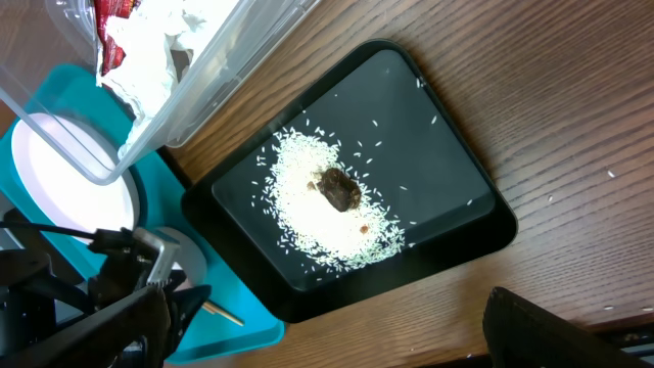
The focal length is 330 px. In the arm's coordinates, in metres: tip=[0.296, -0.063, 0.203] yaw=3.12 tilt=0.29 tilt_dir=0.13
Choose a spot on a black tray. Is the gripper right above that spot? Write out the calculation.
Black tray: at (373, 88)
Spot straight below the gripper: (398, 115)
Offset right in the picture ≈ -0.022 m
Offset up in the picture ≈ 0.021 m
Picture right, in the arm's axes = (cos(yaw), sin(yaw)) = (cos(3.12), sin(3.12)) = (-1.000, 0.022)
Picture up, in the arm's axes = (-sin(yaw), cos(yaw)) = (-0.022, -1.000)
Move = offset right × picture right + offset up × picture up = -0.022 × (-1.000, 0.022) + 0.021 × (-0.022, -1.000) = (0.022, -0.021) m
Goal = tip + move = (0.296, -0.063) + (0.022, -0.021) = (0.318, -0.084) m
Length of the move = √(0.022² + (-0.021)²) = 0.030 m
Lined up (within 0.02 m)? 0.030 ≥ 0.02, so no
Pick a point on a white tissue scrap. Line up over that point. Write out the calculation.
White tissue scrap: at (169, 25)
Spot straight below the gripper: (398, 115)
Offset right in the picture ≈ -0.180 m
Offset up in the picture ≈ 0.066 m
Picture right, in the arm's axes = (cos(yaw), sin(yaw)) = (cos(3.12), sin(3.12)) = (-1.000, 0.022)
Picture up, in the arm's axes = (-sin(yaw), cos(yaw)) = (-0.022, -1.000)
Move = offset right × picture right + offset up × picture up = -0.180 × (-1.000, 0.022) + 0.066 × (-0.022, -1.000) = (0.179, -0.070) m
Goal = tip + move = (0.296, -0.063) + (0.179, -0.070) = (0.475, -0.133) m
Length of the move = √(0.179² + (-0.070)²) = 0.192 m
Lined up before moving (within 0.02 m)? 0.192 ≥ 0.02, so no
